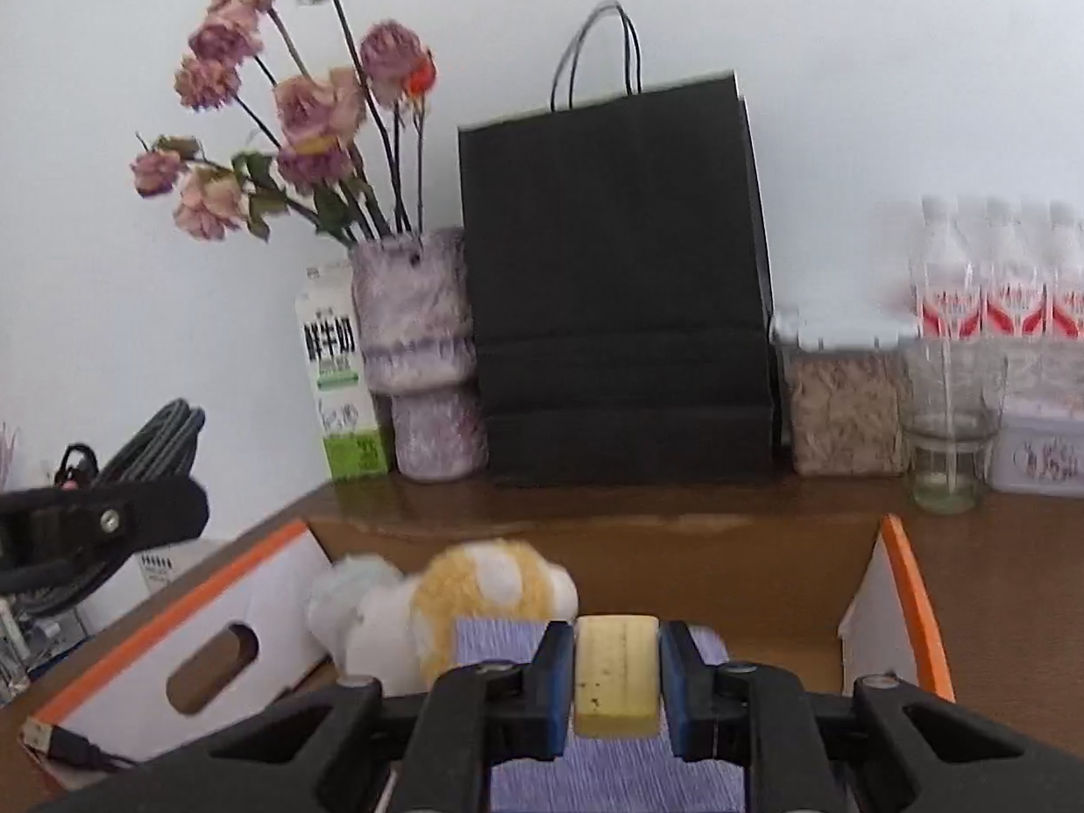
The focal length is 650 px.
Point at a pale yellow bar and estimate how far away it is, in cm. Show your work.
Location: (616, 675)
Edges: (616, 615), (616, 737)
Apparent size = 737 - 615 = 122 px
True size ≈ 2.3 cm
Distance from the camera = focal length × true size / apparent size = 650 × 2.3 / 122 = 12.3 cm
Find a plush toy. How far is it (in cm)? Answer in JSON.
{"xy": [476, 587], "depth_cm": 22.7}
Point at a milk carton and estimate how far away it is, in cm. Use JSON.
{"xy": [340, 394], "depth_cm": 64.0}
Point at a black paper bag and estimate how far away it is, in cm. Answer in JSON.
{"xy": [616, 289], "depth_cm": 50.3}
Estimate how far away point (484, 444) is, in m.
0.637
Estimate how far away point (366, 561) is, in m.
0.328
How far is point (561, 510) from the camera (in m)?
0.525
